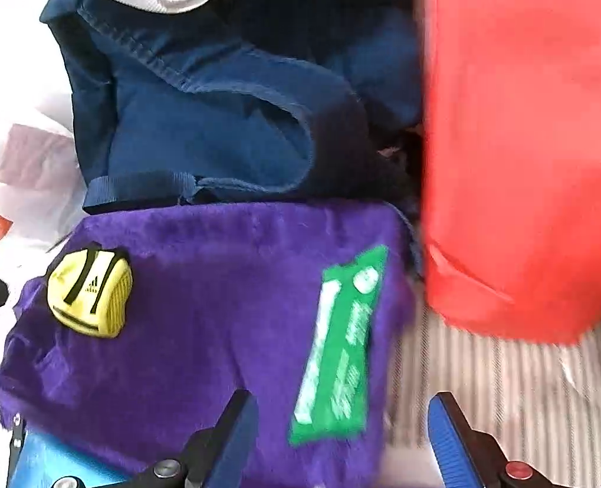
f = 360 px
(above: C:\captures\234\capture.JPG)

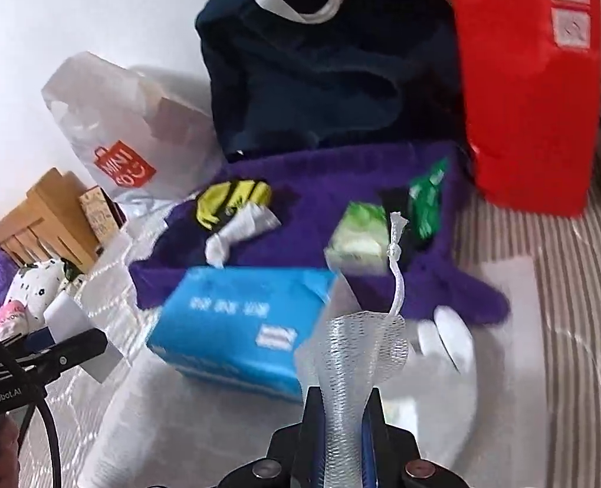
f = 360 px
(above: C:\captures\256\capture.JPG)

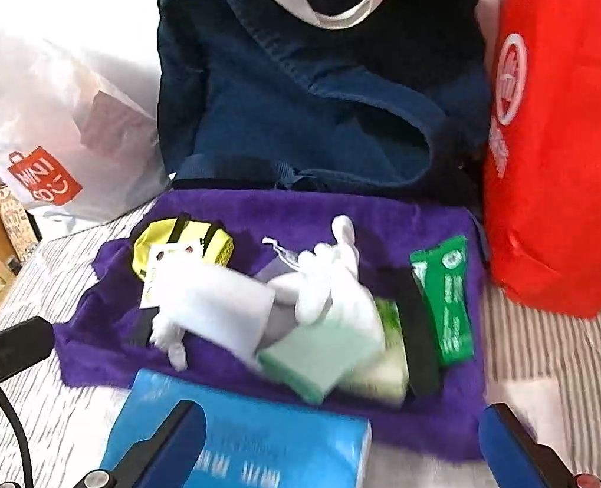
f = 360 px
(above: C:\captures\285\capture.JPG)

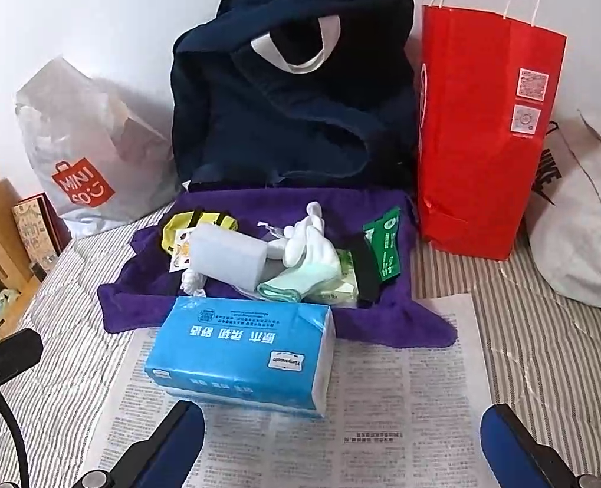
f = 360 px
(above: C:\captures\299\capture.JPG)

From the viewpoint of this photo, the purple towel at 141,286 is 0.43 metres away.
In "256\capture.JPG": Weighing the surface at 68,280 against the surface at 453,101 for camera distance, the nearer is the surface at 453,101.
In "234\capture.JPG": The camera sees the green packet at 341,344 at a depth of 0.20 metres.
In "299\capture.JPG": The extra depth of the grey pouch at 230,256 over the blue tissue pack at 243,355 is 0.10 metres.
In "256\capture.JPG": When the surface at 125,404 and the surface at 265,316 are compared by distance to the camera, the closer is the surface at 265,316.
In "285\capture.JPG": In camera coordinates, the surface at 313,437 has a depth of 0.17 metres.
